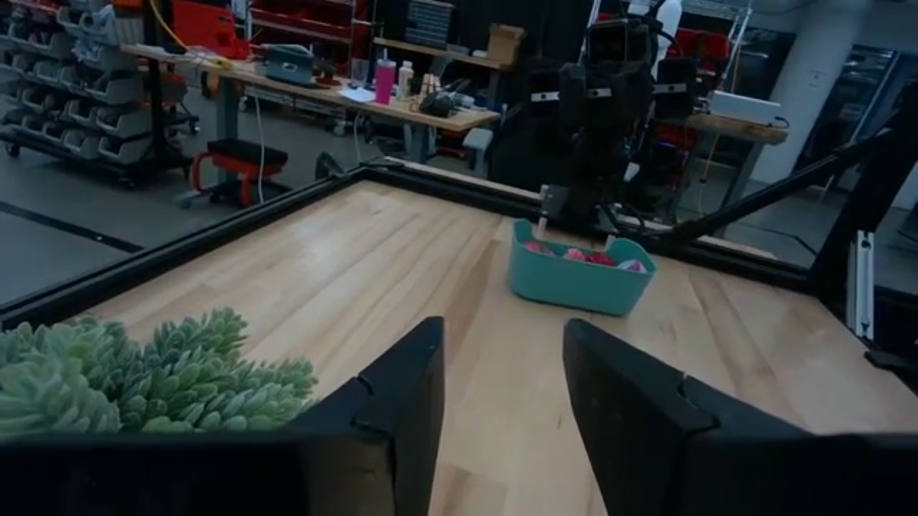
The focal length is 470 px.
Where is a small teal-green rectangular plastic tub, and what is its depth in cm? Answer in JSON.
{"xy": [594, 287], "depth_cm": 48.5}
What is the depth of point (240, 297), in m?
0.409
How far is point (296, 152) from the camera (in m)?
3.543
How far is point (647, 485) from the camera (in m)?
0.069
